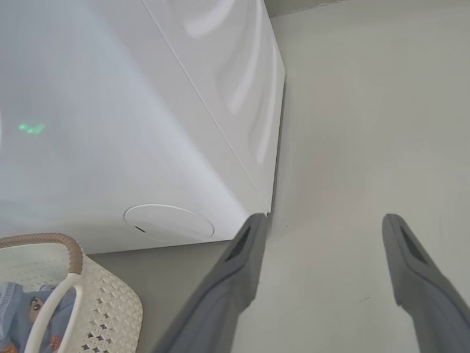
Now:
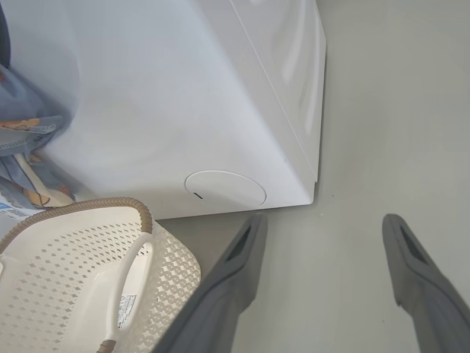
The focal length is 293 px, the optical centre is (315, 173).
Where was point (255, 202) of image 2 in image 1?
[203, 235]
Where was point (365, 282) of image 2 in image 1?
[315, 318]
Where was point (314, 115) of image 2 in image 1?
[268, 145]
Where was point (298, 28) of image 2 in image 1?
[250, 60]
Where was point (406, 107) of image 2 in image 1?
[360, 137]
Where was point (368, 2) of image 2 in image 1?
[327, 34]
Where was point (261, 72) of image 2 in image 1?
[200, 105]
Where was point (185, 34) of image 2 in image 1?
[109, 69]
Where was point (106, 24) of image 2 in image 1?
[25, 57]
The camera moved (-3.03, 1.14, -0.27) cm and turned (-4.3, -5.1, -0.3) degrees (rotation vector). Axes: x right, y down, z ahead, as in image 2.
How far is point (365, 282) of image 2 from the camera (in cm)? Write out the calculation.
Same point in image 1: (315, 318)
Lens distortion: small
Without the rotation = (315, 318) rotated by (4.3, 5.1, 0.3) degrees = (340, 292)
Parallax in x = 340 - 365 = -25 px
Pixels from centre = 340 - 315 = 25 px
Depth = (focal length * move right - pixels from centre * move ahead) / parallax = (293 * (-3.03) - 25 * (-0.27)) / (-25) = (-887.79 - (-6.75)) / (-25) = -881.04 / (-25) = 35.2 cm
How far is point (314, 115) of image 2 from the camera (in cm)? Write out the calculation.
Same point in image 1: (268, 145)
Lens distortion: small
Without the rotation = (268, 145) rotated by (4.3, 5.1, 0.3) degrees = (294, 123)
Parallax in x = 294 - 314 = -20 px
Pixels from centre = 294 - 315 = -21 px
Depth = (focal length * move right - pixels from centre * move ahead) / parallax = (293 * (-3.03) - (-21) * (-0.27)) / (-20) = (-887.79 - 5.67) / (-20) = -893.46 / (-20) = 44.7 cm
